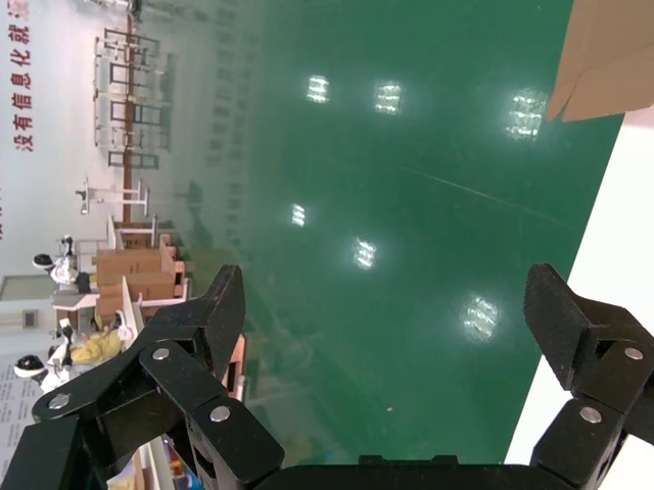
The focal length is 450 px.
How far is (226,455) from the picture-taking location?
7.7 centimetres

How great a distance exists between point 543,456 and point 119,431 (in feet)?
0.288

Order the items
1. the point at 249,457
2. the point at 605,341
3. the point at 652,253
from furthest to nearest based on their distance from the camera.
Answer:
the point at 652,253 > the point at 605,341 > the point at 249,457

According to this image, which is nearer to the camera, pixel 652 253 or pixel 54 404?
pixel 54 404

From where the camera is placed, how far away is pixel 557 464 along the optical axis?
0.227 feet

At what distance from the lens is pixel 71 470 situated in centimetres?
7.9

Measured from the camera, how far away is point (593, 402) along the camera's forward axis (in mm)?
82

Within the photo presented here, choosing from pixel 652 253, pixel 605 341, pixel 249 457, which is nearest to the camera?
pixel 249 457

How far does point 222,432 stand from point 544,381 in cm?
32.6

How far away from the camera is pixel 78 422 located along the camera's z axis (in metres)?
0.089

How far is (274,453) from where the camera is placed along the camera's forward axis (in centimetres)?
7.7

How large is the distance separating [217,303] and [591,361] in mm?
104

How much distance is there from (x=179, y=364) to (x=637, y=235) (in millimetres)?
296

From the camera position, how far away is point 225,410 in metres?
0.088

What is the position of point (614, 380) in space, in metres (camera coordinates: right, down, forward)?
(0.061, 0.029, 0.089)

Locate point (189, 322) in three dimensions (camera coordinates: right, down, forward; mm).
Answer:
(-37, 21, 123)

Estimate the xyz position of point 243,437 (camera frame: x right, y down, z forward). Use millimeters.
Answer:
(-15, 35, 81)

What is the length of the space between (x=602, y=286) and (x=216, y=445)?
305mm

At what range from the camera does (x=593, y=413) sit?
0.079 metres

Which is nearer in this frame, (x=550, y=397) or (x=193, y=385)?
(x=193, y=385)

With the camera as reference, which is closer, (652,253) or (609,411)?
(609,411)

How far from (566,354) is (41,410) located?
128 millimetres

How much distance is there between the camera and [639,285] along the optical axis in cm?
27.7
